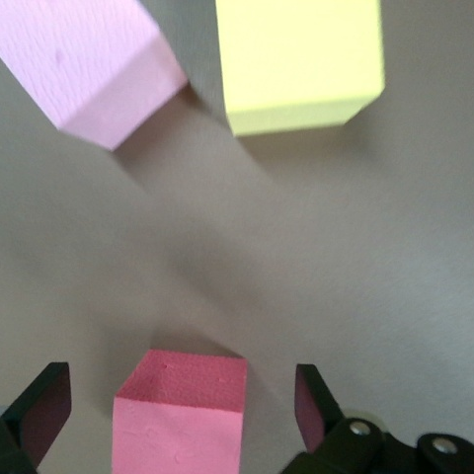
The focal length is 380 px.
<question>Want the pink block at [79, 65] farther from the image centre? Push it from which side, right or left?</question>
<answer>Right.</answer>
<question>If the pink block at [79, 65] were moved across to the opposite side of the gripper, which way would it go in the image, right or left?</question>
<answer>Right.</answer>
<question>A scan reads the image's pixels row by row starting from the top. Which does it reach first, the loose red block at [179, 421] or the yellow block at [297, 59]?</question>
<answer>The yellow block.</answer>
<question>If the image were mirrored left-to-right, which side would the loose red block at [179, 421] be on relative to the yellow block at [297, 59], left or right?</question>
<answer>Right.</answer>
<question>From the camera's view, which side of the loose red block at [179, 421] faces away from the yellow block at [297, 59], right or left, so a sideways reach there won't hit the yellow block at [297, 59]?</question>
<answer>Left.</answer>
